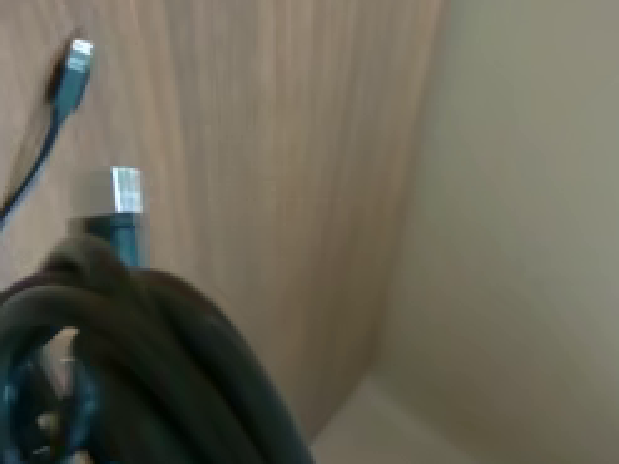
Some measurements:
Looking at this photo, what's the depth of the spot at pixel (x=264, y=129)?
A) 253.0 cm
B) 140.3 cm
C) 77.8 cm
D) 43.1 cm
D
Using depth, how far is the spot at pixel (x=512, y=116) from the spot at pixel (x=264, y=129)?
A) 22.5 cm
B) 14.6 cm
A
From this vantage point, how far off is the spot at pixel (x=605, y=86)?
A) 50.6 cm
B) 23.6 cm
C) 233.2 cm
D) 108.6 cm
A
